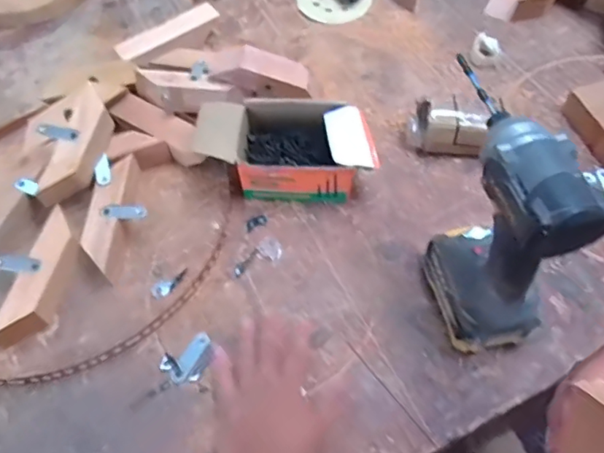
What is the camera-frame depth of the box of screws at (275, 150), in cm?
66.5
